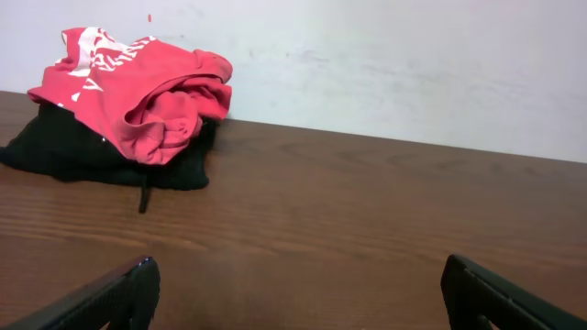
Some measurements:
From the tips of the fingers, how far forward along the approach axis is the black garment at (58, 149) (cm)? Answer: I'd say 24.6 centimeters.
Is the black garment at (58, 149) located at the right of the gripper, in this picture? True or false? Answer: false
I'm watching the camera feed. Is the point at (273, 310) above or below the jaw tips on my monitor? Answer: The point at (273, 310) appears below the jaw tips in the image.
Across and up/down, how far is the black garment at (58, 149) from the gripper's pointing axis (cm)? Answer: It's 27.8 centimeters left and 6.3 centimeters down.
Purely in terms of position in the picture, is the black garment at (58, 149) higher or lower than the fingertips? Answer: In the picture, the black garment at (58, 149) appears higher than the fingertips.
